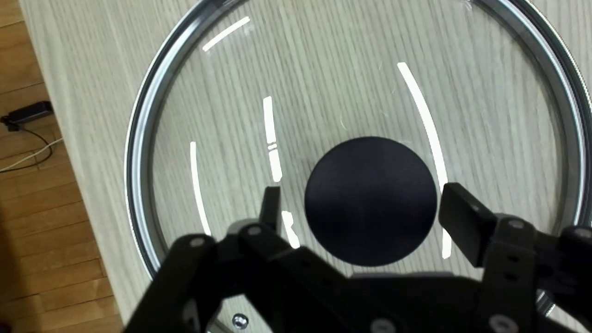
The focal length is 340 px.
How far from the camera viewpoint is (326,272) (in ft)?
0.29

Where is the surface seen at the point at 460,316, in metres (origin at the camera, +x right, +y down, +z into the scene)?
(0.039, 0.036, 0.082)

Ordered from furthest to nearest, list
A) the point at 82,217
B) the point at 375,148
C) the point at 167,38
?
the point at 82,217 → the point at 167,38 → the point at 375,148

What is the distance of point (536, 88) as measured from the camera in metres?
0.21

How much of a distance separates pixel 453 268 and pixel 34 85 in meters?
1.13

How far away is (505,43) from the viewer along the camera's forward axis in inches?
8.09

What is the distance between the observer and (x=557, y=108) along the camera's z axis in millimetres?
207

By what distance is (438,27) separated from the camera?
0.675 ft

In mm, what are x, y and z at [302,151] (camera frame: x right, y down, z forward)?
(3, -10, 215)

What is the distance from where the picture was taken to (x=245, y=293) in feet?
0.40

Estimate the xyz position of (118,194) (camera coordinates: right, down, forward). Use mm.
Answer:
(-116, 17, 219)

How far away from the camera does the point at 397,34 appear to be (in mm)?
207

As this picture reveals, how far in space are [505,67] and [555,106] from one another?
0.04 meters

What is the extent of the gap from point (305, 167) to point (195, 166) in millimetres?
71

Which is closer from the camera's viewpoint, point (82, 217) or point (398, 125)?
point (398, 125)

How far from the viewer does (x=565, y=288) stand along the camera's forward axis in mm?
114

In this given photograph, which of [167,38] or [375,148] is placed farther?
[167,38]

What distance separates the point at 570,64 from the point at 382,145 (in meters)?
0.14

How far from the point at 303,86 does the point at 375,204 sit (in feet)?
0.32

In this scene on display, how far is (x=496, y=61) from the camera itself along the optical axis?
207 millimetres

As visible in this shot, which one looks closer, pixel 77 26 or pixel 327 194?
pixel 327 194

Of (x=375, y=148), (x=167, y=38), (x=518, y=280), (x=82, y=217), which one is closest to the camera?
(x=518, y=280)

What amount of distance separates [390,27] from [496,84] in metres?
0.07
